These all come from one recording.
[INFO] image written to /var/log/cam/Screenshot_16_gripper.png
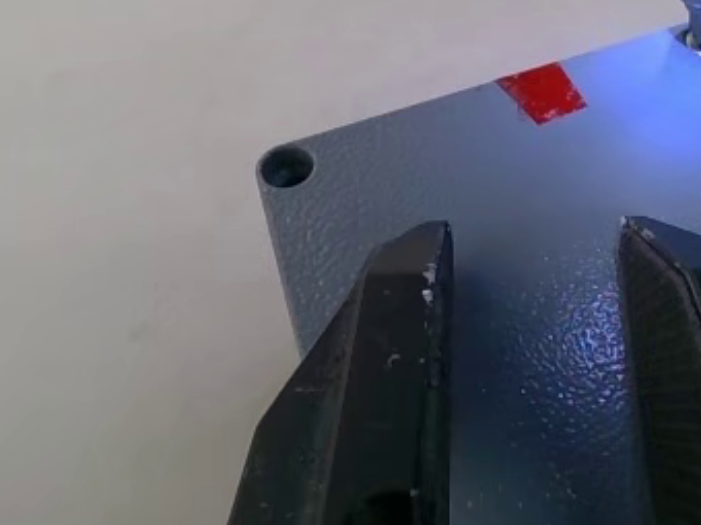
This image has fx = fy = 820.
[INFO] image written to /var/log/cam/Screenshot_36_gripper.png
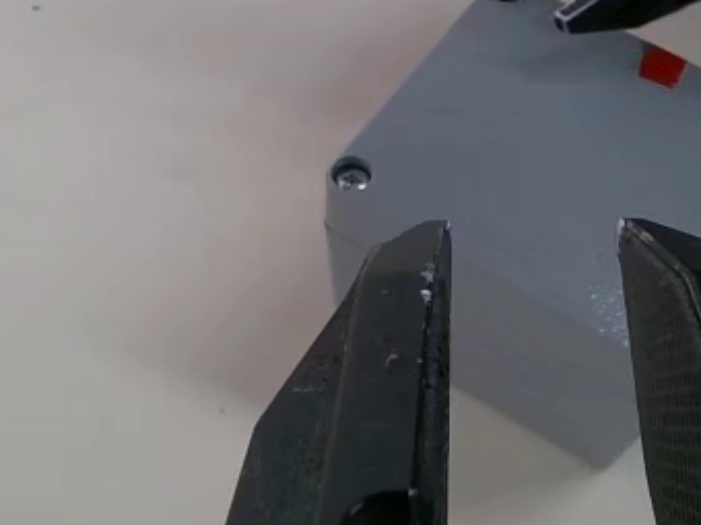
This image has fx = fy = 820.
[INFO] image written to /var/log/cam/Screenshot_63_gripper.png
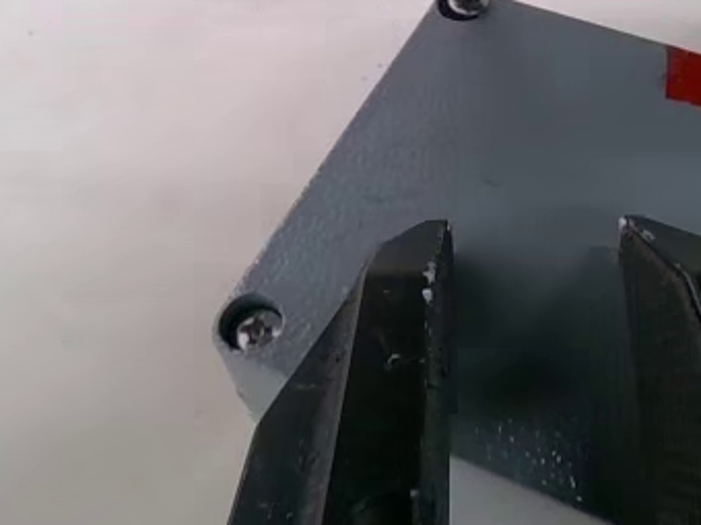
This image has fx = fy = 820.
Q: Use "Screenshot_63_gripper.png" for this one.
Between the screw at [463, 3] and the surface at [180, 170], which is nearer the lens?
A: The screw at [463, 3]
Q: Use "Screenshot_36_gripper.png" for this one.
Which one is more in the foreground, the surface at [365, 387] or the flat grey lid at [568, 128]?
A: The surface at [365, 387]
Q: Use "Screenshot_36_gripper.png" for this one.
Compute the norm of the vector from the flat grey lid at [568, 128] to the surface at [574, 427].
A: 2.4 in
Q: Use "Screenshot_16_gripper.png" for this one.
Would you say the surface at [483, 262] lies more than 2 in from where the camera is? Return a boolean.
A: True
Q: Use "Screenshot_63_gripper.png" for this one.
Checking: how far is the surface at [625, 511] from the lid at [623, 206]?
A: 1.6 in
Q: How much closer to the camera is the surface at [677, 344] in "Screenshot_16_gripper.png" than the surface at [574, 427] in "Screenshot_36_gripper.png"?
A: 3.6 in
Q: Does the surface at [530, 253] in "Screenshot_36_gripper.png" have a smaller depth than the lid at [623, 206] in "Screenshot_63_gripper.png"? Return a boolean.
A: False
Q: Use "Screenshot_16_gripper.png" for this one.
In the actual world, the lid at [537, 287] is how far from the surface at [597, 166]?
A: 0.9 in
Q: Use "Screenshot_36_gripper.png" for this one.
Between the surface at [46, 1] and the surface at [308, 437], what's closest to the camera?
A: The surface at [308, 437]
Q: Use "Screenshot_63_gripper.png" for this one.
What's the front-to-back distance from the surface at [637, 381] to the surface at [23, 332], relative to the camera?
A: 3.3 in
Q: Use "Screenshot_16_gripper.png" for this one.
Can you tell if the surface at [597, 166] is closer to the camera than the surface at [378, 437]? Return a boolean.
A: False
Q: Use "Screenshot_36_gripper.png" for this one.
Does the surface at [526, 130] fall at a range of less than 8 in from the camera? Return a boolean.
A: True
